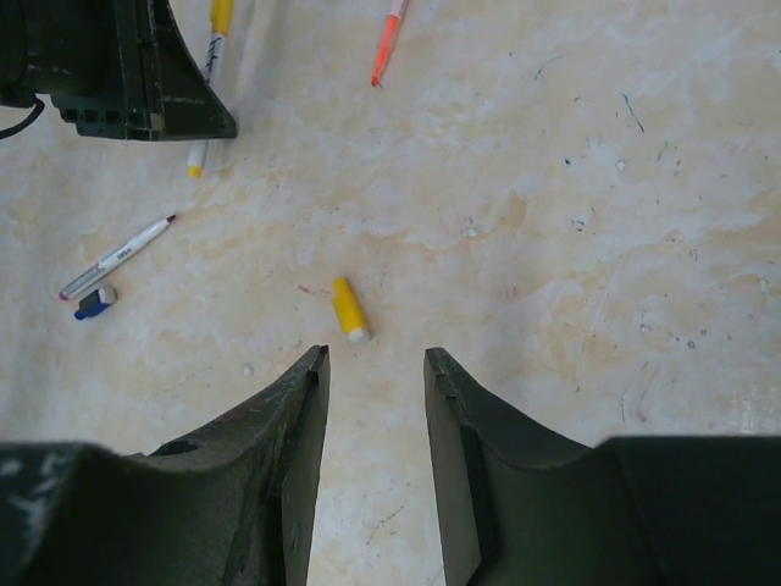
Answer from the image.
How far past the fingertips, in the pointing direction, is the yellow cap seen at (350, 309)? 0.094 meters.
How much further along its pointing direction must the tool tip go to reach the level of the dark blue cap seen at (92, 307)? About 0.157 meters along the axis.
Measure how far the orange pen seen at (387, 42) is from the gripper's fingertips. 0.241 meters from the fingertips.
Report the distance the purple-tipped pen seen at (116, 259) lies ahead of the fingertips along the gripper's heading. 0.186 meters or so.
Does reaching the yellow cap seen at (350, 309) mean moving the hand left or right? left
